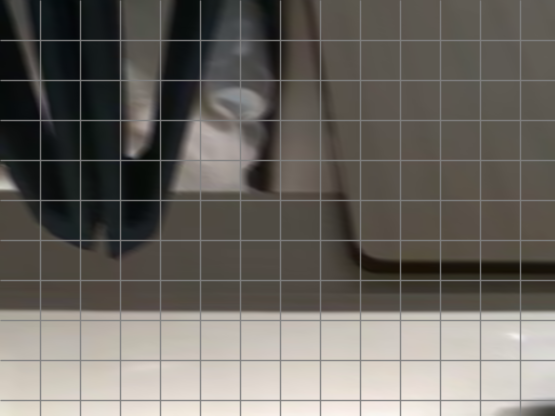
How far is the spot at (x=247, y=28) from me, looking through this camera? 33.3 inches
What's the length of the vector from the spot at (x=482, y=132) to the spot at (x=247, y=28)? 11.1 inches
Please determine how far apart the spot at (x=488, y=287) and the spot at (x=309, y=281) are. 4.5 inches
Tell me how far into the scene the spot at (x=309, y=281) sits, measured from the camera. 22.3 inches
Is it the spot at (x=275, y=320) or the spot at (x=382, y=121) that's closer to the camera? The spot at (x=275, y=320)
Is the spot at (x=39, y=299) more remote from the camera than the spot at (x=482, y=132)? No
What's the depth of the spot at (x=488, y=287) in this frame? 22.9 inches
